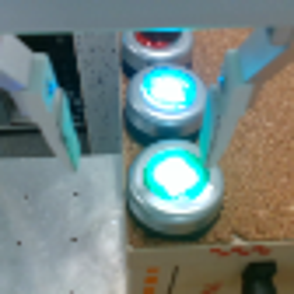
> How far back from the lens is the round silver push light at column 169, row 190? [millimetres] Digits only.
239
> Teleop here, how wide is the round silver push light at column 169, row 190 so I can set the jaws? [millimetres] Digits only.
63
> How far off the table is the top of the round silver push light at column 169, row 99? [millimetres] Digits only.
486
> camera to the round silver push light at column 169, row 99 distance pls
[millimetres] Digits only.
283
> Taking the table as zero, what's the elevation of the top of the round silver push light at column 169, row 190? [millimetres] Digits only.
482
